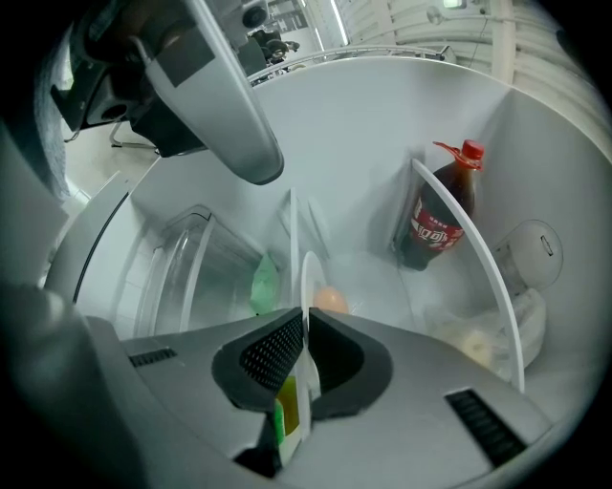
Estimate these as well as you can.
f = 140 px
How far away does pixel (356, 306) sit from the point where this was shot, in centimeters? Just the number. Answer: 34.6
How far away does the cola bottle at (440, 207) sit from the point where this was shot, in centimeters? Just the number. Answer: 16.1
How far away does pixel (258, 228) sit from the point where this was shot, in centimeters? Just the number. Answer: 29.0
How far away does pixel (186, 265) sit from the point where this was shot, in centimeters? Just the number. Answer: 18.0
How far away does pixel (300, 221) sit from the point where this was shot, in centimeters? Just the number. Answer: 28.2
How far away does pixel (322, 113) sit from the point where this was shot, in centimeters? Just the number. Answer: 13.3
